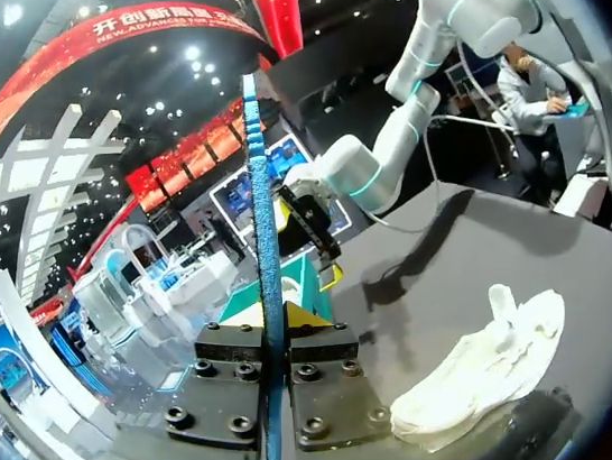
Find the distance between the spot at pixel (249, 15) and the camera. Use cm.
Around 315.1 centimeters.

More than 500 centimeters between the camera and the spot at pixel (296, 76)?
no

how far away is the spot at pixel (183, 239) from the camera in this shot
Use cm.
577.1 centimeters.

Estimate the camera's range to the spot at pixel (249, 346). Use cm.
7.4 centimeters from the camera.

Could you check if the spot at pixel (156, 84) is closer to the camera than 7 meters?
yes

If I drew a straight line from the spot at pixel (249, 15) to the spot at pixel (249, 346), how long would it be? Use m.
About 5.369 meters.

